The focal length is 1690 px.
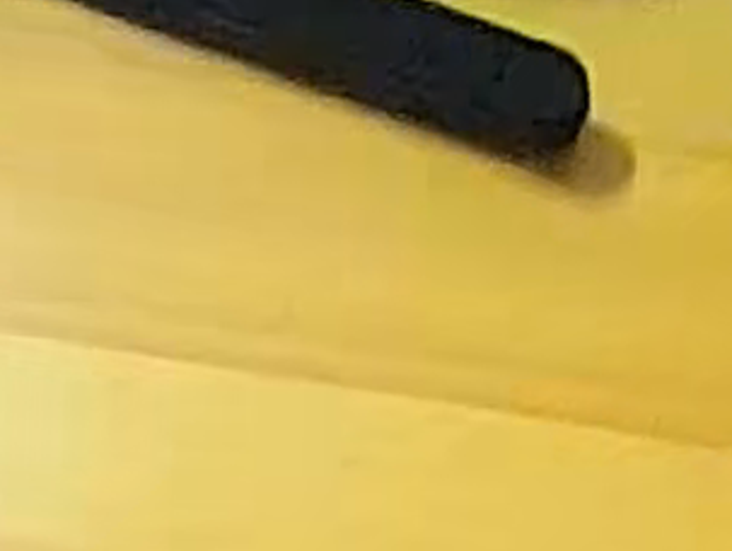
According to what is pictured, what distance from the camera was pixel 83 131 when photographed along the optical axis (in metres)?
0.388

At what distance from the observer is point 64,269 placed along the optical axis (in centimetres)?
36.8

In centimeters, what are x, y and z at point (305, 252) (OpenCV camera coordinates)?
(-1.3, -0.5, 37.0)

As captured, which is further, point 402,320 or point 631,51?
point 631,51

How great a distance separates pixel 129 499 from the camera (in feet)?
1.116

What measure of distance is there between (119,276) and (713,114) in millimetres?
136

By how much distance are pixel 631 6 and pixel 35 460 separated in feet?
0.571

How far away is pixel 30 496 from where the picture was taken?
0.338 m

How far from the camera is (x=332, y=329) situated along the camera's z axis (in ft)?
1.182

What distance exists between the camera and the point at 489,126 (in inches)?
15.06

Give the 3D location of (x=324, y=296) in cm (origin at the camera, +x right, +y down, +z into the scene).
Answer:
(-0.9, 0.4, 36.5)

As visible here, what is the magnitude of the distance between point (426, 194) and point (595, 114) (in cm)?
4.2

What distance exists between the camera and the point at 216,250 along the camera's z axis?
0.372 metres

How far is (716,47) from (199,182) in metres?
0.122

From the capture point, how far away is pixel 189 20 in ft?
1.323

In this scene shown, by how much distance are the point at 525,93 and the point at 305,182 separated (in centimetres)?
5.2

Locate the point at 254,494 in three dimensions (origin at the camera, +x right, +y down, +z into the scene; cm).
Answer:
(-2.2, 4.4, 34.1)

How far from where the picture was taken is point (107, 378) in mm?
354

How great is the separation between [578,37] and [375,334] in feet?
0.297
